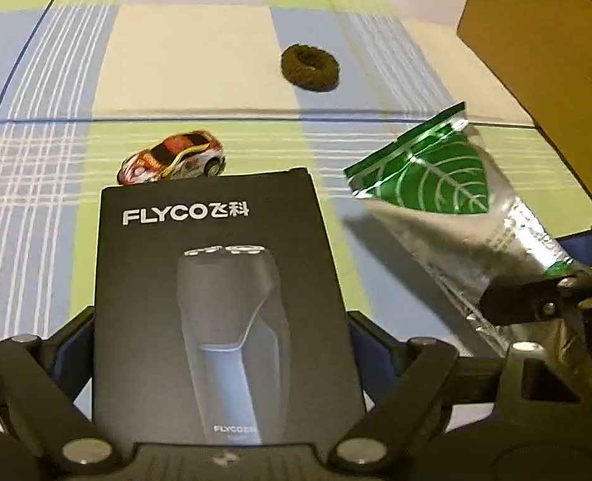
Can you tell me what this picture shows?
A black gripper is around a black FLYCO shaver box on a checked cloth, with a toy car, a fuzzy brown ring and a silver-and-green packet nearby.
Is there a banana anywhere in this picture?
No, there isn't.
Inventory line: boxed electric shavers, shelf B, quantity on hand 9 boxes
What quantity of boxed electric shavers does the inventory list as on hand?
The inventory lists 9 boxes on hand.
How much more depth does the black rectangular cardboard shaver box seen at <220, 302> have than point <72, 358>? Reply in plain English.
The black rectangular cardboard shaver box seen at <220, 302> is farther by 2.7 centimetres.
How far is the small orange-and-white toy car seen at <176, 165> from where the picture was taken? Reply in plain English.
Roughly 24.9 centimetres from the viewpoint.
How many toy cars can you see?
There is one toy car.
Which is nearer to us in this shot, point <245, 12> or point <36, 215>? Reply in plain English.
Point <36, 215> is closest.
